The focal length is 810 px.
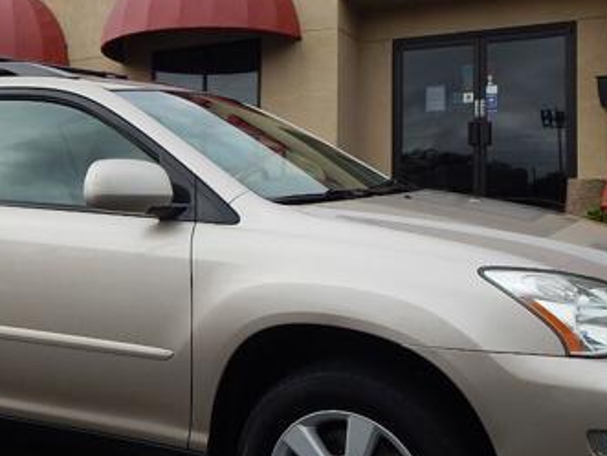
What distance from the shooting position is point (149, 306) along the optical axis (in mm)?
2577

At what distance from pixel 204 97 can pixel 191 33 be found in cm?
733

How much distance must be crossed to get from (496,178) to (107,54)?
17.7ft

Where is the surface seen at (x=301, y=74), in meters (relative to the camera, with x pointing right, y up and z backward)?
(-0.03, 1.93, -10.04)

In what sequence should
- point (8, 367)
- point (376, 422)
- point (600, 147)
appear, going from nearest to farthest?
1. point (376, 422)
2. point (8, 367)
3. point (600, 147)

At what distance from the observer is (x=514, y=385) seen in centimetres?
219

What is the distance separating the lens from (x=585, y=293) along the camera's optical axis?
231 centimetres

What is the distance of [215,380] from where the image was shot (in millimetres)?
2512

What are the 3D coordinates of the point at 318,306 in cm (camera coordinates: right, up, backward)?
(4, -23, -235)

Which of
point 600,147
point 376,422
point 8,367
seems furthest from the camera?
point 600,147

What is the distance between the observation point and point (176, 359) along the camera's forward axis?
2550mm

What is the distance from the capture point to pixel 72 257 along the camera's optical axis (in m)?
2.69

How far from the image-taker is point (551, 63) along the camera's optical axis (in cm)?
960

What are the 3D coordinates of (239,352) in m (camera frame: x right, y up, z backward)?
(-0.20, -0.38, -2.51)

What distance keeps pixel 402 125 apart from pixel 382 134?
11.0 inches

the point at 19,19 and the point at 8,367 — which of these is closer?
the point at 8,367

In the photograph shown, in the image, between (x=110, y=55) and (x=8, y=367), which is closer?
(x=8, y=367)

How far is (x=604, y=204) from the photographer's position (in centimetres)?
605

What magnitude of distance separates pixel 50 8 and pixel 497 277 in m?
10.8

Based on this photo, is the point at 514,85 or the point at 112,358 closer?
the point at 112,358

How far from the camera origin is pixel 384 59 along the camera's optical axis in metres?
10.4

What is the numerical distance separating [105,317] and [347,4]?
811 centimetres

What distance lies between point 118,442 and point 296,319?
0.83 m
